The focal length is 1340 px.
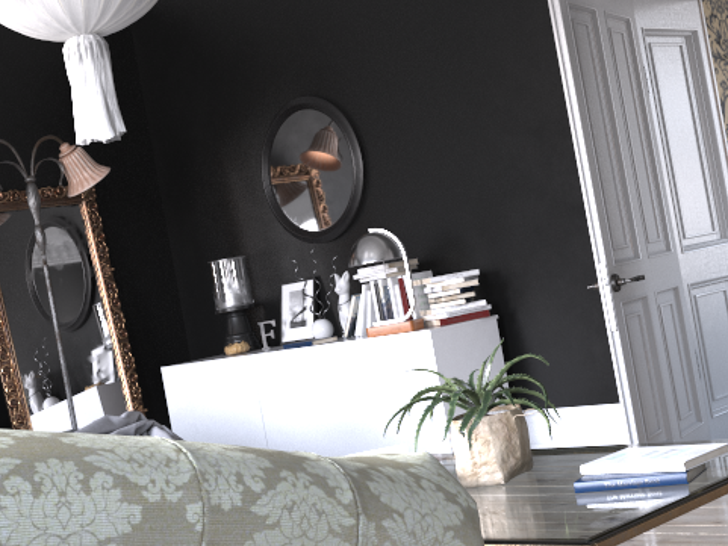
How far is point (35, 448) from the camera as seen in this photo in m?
1.35

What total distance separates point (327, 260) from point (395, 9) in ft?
5.39

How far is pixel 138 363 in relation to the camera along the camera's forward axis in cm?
925

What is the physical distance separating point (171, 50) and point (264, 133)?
3.56 ft

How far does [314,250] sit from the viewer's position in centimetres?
853

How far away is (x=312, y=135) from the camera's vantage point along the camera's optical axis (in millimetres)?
8372

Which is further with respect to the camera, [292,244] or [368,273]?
[292,244]

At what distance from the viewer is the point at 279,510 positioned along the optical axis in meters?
1.48

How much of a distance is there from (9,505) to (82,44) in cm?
374

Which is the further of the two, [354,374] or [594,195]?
[354,374]

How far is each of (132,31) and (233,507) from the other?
27.9ft

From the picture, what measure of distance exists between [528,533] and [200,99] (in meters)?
6.59

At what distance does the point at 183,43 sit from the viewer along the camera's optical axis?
9191mm

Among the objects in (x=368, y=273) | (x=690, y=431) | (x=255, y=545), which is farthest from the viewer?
(x=368, y=273)

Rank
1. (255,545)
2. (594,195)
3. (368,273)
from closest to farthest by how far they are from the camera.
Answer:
(255,545) < (594,195) < (368,273)

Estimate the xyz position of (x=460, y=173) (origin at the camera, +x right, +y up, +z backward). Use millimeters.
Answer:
(549, 566, -7611)

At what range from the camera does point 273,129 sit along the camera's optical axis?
28.2ft

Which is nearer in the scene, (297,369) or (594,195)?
(594,195)

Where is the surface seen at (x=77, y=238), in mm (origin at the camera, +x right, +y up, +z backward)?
(-1914, 233, -8975)

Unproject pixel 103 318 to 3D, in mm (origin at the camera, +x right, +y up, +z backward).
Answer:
(-1743, -304, -8975)

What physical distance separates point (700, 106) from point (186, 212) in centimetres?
379

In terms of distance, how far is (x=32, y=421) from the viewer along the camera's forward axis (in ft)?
27.7

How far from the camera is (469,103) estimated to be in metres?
7.50
